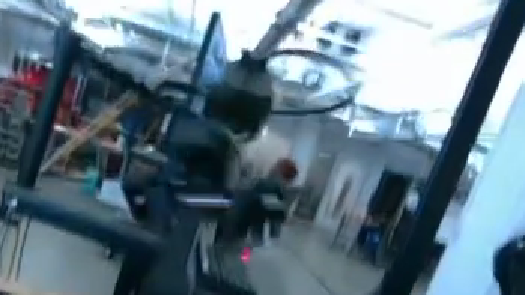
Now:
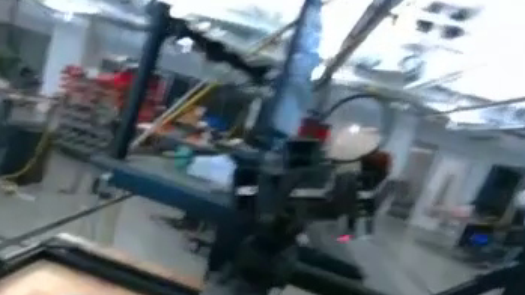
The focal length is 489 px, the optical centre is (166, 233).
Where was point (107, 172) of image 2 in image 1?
[14, 198]
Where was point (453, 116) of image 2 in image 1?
[352, 125]
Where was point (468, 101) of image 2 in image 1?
[364, 112]
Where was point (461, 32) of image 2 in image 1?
[355, 51]
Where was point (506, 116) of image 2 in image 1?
[396, 128]
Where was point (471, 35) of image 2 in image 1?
[365, 54]
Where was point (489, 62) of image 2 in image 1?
[379, 78]
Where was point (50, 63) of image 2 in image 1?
out of view
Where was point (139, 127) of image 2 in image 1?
[46, 152]
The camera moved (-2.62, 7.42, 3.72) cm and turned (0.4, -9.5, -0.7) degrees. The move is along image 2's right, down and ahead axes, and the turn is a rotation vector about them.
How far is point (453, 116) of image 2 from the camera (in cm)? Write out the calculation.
Match in image 1: (352, 125)
Lens distortion: small
Without the rotation = (352, 125) rotated by (-0.4, 9.5, 0.7) degrees = (453, 123)
Disparity in y = 123 - 116 = 7 px, too small to triangulate
Depth by eye ≈ 448.1 cm
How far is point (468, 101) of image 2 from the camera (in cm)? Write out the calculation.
Match in image 1: (364, 112)
Lens distortion: small
Without the rotation = (364, 112) rotated by (-0.4, 9.5, 0.7) degrees = (467, 108)
Disparity in y = 108 - 101 = 7 px, too small to triangulate
Depth by eye ≈ 444.2 cm
